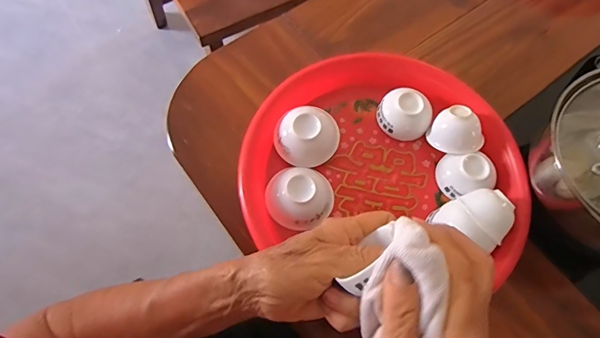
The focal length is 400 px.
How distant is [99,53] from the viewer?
1320 mm

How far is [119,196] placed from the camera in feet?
3.60

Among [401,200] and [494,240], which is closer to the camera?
[494,240]

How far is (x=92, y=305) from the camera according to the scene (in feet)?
1.04

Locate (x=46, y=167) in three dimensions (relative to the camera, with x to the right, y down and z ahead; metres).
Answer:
(-0.724, -0.004, 1.152)

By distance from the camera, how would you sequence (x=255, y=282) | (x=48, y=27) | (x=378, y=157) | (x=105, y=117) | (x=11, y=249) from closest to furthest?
1. (x=255, y=282)
2. (x=378, y=157)
3. (x=11, y=249)
4. (x=105, y=117)
5. (x=48, y=27)

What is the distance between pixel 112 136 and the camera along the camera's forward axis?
3.899 ft

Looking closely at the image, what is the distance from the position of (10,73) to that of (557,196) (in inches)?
59.28

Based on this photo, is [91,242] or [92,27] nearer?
[91,242]

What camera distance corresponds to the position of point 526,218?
1.144 ft

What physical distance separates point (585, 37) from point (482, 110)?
204mm

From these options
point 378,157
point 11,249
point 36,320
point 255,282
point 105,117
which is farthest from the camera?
point 105,117

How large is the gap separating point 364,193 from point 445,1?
0.27m

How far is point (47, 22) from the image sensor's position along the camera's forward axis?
136.3 cm

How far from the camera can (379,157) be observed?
1.297 feet

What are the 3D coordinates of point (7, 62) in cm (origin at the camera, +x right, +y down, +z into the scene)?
(-93.5, -34.2, 129.1)

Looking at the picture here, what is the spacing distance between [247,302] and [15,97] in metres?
1.30

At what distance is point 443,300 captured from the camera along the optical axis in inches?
8.48

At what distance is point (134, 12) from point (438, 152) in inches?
51.39

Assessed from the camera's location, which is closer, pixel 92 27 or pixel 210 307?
pixel 210 307

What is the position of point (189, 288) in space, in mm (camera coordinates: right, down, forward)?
(-82, 88, 299)

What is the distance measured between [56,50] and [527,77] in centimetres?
139.4

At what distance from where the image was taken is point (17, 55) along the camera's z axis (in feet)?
4.26
